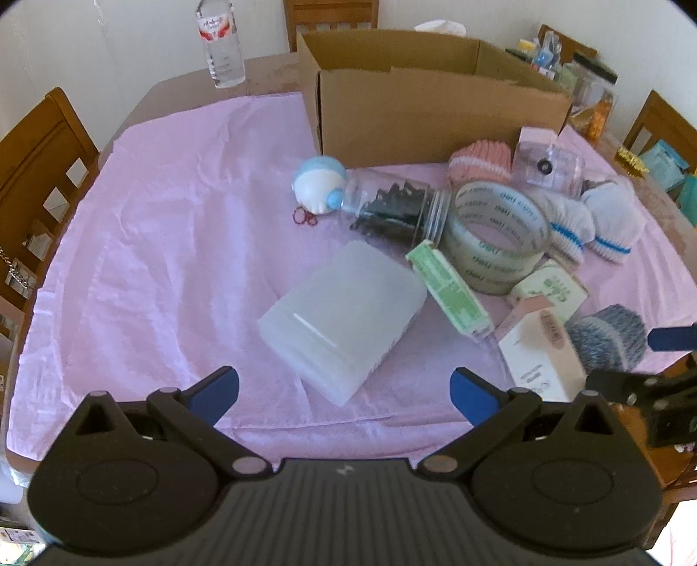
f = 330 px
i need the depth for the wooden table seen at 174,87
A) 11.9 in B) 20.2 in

B

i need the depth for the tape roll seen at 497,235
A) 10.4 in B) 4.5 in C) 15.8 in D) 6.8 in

A

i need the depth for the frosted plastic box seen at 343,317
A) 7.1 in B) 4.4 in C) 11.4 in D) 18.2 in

A

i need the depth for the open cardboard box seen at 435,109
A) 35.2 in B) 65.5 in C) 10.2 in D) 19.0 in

C

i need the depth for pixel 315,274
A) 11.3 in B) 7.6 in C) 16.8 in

B

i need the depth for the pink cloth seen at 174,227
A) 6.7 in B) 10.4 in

B

